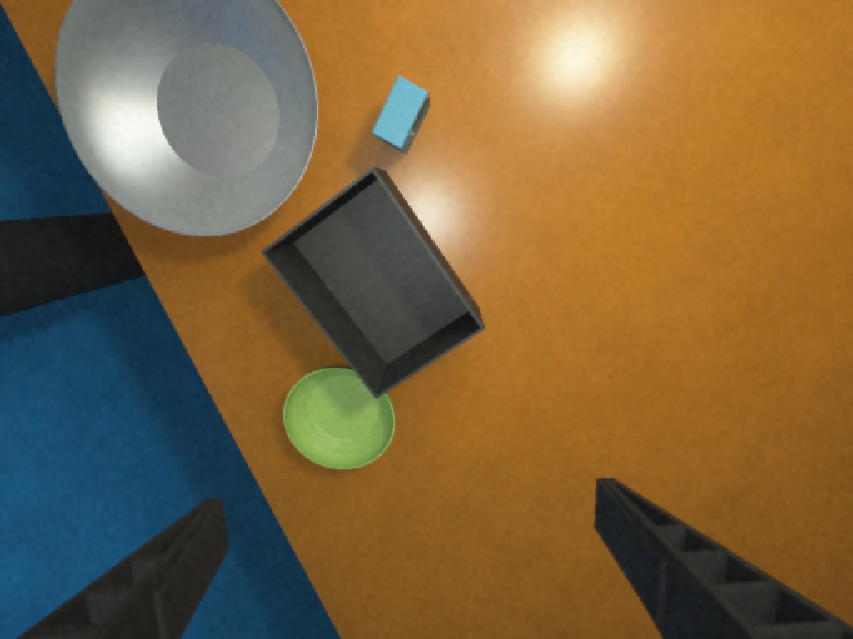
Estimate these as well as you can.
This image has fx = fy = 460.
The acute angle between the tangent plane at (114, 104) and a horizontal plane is 42 deg.
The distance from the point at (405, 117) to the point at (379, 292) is 0.140 m.
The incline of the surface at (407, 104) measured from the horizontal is 0 deg.
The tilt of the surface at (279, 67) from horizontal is 38 deg.
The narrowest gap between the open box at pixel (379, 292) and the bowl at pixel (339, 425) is 0.006 m.
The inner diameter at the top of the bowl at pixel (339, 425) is 0.092 m.
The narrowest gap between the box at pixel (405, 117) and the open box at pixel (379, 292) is 0.018 m.
